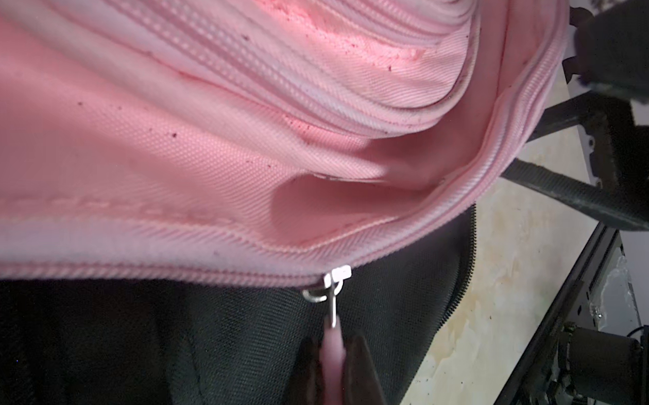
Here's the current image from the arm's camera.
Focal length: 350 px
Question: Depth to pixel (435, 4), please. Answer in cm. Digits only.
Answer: 10.9

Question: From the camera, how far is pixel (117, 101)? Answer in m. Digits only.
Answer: 0.070

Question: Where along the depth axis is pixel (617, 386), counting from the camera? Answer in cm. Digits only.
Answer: 34.2

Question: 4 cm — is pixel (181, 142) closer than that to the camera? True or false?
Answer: False

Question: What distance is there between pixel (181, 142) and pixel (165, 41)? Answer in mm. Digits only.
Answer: 21

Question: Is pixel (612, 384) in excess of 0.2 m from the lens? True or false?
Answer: True

